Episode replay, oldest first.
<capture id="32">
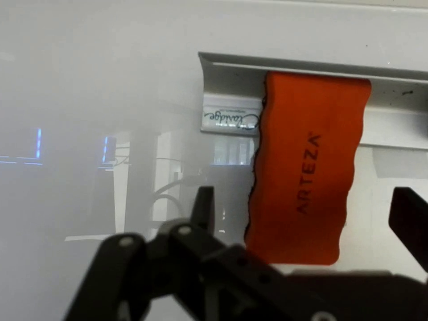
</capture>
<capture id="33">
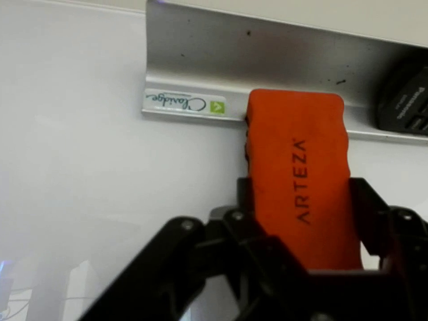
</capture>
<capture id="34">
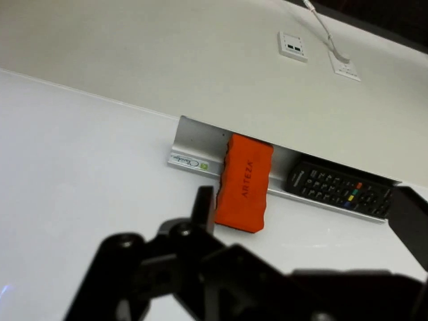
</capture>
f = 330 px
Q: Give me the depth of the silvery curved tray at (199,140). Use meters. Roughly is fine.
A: 0.42 meters
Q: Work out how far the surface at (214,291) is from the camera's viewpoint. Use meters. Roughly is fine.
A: 0.10 meters
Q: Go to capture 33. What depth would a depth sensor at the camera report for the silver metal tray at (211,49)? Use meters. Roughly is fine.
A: 0.20 meters
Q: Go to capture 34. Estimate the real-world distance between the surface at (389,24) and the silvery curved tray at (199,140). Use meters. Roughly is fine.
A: 0.92 meters
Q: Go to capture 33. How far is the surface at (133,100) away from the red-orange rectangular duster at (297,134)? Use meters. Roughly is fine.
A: 0.11 meters
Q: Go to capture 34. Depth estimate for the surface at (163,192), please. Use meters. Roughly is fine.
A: 0.40 meters
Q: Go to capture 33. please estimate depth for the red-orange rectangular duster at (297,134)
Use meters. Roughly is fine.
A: 0.17 meters
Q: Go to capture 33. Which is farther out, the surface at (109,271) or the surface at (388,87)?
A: the surface at (388,87)
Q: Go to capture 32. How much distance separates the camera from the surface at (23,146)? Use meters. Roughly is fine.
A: 0.25 meters
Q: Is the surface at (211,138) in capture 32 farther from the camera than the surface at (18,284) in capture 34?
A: nope
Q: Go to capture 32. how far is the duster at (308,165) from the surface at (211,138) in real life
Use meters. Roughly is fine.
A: 0.08 meters
